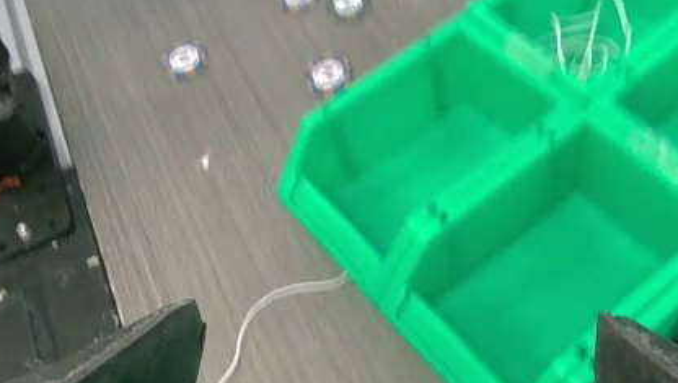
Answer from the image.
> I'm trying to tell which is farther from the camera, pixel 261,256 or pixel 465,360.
pixel 261,256
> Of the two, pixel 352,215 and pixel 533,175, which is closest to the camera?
pixel 533,175
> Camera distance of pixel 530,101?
48.1 centimeters
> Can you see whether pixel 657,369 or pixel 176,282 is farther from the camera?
pixel 176,282
